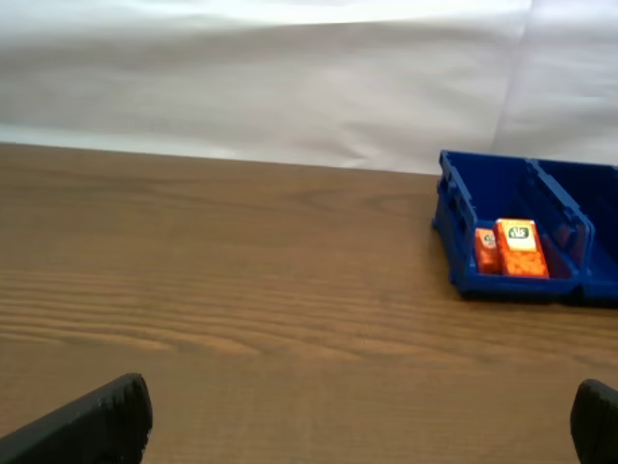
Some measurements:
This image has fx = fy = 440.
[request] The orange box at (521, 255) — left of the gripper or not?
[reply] no
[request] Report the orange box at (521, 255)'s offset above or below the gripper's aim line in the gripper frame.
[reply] Move the gripper 10.6 centimetres down.
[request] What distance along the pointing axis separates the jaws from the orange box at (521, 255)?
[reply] Looks like 27.6 centimetres.
